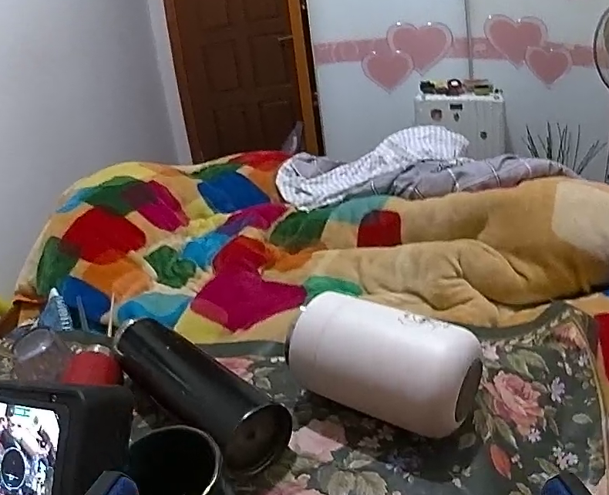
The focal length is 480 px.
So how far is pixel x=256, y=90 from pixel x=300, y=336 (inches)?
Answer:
Straight line: 106.2 inches.
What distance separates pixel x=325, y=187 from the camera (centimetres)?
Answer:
108.3 centimetres from the camera.
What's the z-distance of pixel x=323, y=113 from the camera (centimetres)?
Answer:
Roughly 221.3 centimetres.
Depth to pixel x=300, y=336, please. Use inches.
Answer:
Roughly 14.1 inches from the viewpoint.
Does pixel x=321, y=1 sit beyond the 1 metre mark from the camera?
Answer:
Yes.
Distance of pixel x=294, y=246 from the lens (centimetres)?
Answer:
I'd estimate 87.9 centimetres.
